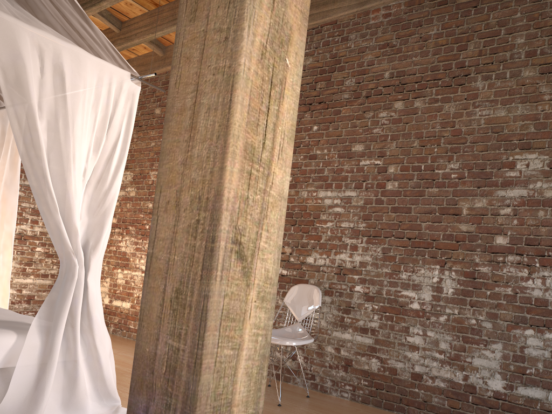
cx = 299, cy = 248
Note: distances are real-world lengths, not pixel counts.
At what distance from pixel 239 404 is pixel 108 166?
2.01m

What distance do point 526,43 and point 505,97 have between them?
0.39 meters

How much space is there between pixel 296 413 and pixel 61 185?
212 cm

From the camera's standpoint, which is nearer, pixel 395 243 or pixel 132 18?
pixel 395 243

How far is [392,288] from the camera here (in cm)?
376

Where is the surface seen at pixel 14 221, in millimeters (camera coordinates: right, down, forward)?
(-2295, -216, 3829)

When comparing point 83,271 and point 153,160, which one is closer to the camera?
point 83,271

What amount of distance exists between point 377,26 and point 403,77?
56 cm

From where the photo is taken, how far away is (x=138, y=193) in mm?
5691

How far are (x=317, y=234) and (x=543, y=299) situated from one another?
186 cm

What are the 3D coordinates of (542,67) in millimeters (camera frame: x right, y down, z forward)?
(1678, -1257, 3303)

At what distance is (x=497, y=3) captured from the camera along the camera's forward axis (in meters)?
3.52

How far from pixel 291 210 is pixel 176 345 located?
125 inches

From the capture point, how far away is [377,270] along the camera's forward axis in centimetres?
385

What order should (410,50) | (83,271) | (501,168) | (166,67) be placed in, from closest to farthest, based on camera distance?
1. (83,271)
2. (501,168)
3. (410,50)
4. (166,67)

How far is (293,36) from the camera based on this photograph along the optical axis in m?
1.45

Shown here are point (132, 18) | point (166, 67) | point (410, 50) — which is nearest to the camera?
point (410, 50)

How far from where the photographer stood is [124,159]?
2862mm

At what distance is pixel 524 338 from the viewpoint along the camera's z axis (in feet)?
10.5

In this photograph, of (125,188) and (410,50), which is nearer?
(410,50)

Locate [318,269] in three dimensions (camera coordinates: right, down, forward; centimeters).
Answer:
(17, 18, 415)

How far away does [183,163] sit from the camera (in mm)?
1351

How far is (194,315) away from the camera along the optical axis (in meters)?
1.26
